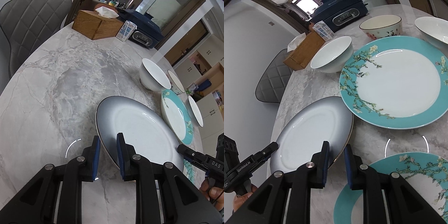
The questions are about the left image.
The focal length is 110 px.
Which is nearer to the camera, would you say: the dark blue appliance at (143, 29) or the wooden tissue box at (96, 24)?
The wooden tissue box
Who is nearer to the camera, the small carton at (125, 31) or the grey-rimmed white plate at (139, 131)?
The grey-rimmed white plate
How far is the spot at (90, 152) from where the picture was taken? [centimeters]
Approx. 8.8cm
what is distance of the spot at (98, 30) to the camera
[centimeters]
Approx. 28.7cm
